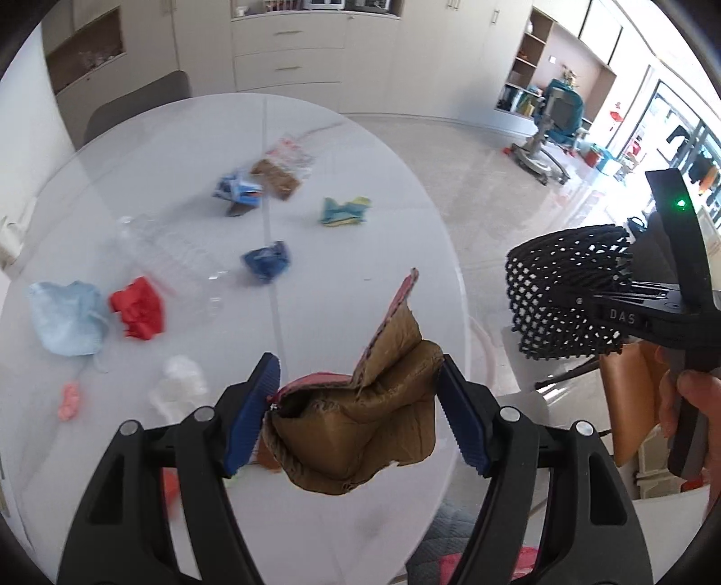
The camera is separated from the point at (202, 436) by 61 mm.
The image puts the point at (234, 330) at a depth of 272 mm.
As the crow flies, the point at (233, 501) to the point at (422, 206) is 441 mm.
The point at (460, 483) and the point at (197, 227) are 1139 mm apart.
